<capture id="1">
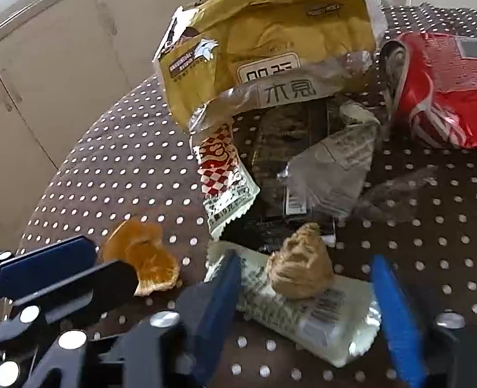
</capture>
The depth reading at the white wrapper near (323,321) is 11 cm.
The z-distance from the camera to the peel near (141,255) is 15 cm.
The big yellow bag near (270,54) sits 17 cm from the camera.
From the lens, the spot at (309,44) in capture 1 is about 17 cm away.
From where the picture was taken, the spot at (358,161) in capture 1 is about 13 cm away.
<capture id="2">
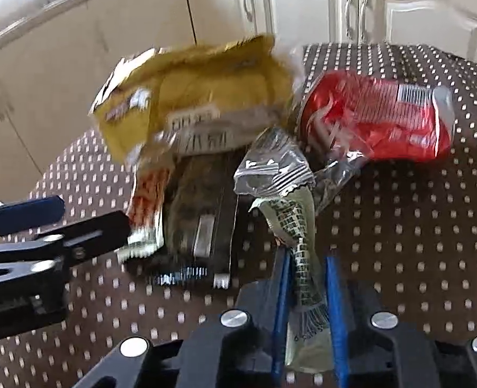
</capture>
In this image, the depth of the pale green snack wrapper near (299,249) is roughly 12 cm.
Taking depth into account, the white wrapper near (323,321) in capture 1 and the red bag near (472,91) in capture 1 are 15 cm apart.
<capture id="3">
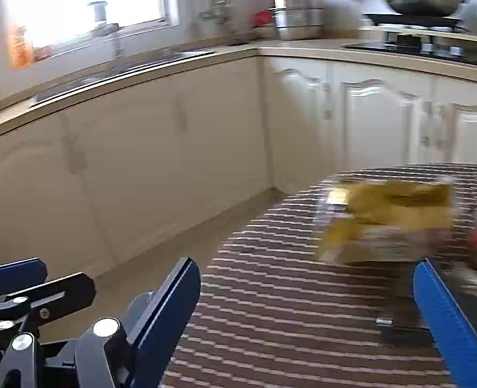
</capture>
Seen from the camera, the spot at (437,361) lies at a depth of 18 cm.
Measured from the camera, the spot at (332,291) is 26 cm away.
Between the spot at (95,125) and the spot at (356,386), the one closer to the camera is the spot at (356,386).
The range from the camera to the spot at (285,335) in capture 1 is 12 cm.
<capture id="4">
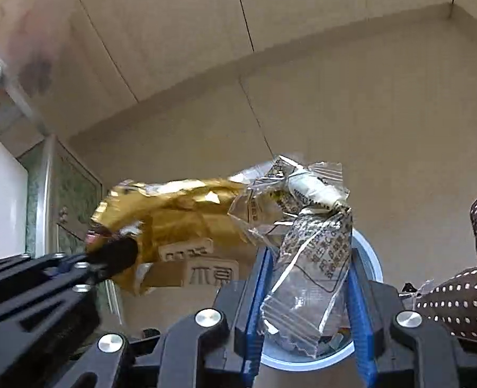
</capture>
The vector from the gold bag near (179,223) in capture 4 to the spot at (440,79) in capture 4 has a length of 106 cm.
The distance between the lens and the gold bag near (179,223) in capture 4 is 17 cm.
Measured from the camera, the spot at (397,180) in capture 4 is 76 cm away.
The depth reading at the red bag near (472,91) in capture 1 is 14 cm.
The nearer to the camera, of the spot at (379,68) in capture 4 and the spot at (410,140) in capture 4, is the spot at (410,140) in capture 4.
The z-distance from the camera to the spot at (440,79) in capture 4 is 88 cm.
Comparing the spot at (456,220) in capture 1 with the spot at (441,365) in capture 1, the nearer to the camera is the spot at (441,365) in capture 1.
